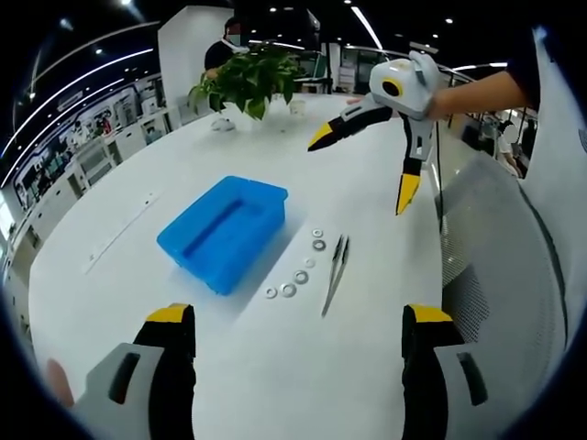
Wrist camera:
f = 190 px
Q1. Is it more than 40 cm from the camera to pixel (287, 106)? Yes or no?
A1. yes

